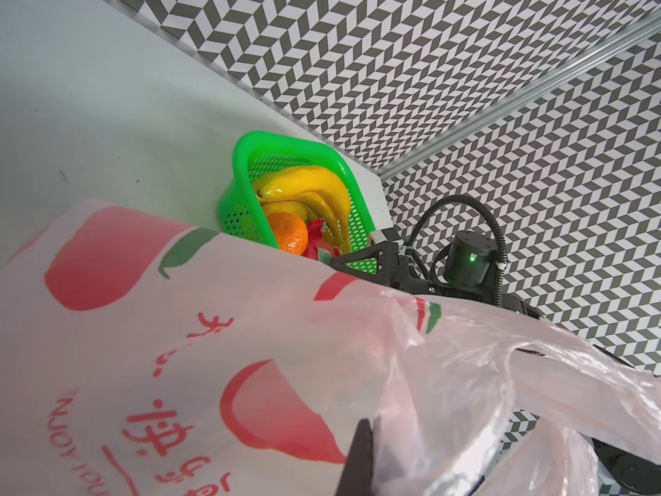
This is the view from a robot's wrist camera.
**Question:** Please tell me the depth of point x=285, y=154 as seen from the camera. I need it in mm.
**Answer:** 412 mm

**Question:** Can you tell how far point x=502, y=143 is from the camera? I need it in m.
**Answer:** 0.76 m

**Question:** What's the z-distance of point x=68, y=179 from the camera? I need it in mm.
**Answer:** 295 mm

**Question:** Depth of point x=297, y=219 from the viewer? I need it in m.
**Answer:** 0.37 m

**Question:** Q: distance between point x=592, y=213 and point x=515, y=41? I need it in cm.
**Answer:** 41 cm

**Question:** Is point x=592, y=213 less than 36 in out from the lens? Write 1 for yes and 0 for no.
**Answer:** 1

